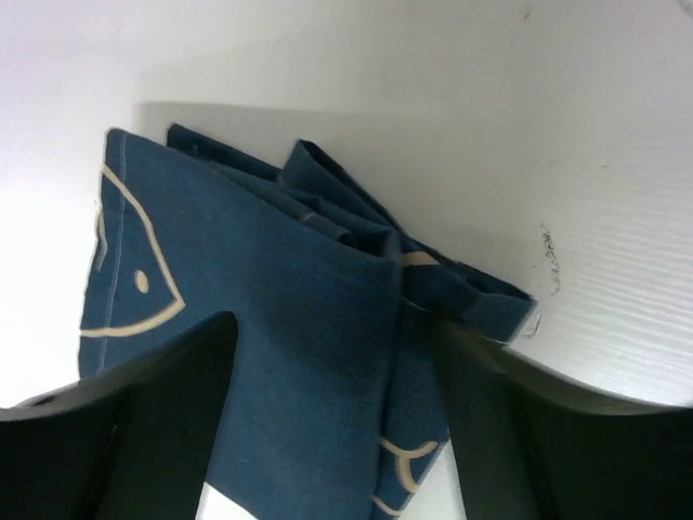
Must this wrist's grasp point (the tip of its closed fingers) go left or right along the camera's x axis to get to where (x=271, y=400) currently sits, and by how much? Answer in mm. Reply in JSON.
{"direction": "left", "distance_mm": 26}

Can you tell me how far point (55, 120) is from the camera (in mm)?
264

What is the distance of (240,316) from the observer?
0.17m

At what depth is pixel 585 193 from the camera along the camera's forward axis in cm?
15.2

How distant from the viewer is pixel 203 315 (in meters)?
0.19

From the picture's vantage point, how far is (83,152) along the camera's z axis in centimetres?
25.8

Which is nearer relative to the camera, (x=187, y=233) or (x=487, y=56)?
(x=487, y=56)

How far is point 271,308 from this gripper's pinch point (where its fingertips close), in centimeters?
2.3

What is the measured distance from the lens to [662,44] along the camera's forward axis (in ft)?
0.45

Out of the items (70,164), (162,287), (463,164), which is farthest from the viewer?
(70,164)

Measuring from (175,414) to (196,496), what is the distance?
29 millimetres

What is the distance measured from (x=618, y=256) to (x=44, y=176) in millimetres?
328

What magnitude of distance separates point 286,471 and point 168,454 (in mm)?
105

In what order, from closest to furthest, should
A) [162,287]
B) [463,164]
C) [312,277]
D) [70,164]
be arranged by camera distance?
[312,277], [463,164], [162,287], [70,164]

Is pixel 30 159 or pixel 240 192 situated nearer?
pixel 240 192

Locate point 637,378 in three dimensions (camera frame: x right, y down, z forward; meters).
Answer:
(0.106, 0.043, 0.156)

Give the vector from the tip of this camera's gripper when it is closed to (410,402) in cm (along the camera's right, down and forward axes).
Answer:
(2.8, 3.1, 0.6)

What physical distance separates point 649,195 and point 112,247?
0.783 ft

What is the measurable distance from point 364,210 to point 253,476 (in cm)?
14.2

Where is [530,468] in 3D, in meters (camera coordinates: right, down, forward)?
(0.030, 0.034, 0.070)

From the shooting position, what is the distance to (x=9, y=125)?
285 millimetres

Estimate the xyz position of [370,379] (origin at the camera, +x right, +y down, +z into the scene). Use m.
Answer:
(0.008, 0.039, 0.144)

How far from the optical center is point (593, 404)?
6.6 cm

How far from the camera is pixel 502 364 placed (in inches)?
3.64

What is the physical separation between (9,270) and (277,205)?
0.29m

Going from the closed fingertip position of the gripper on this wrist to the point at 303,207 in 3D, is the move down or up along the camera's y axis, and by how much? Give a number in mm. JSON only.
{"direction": "up", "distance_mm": 38}

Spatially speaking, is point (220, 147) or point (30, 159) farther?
point (30, 159)
